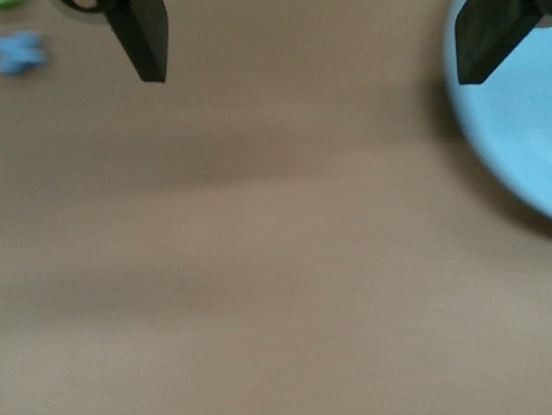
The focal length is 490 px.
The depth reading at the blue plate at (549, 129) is 11 inches.
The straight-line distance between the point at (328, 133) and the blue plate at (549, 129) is 5 inches.
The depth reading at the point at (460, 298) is 11 inches.
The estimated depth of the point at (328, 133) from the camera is 12 inches.
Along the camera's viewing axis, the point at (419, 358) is 10 inches out.
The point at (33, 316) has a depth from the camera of 11 inches.
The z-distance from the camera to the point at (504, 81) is 11 inches.
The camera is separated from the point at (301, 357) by 11 inches.
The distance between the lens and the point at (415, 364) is 10 inches.
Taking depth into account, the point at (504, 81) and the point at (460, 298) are 5 inches apart.
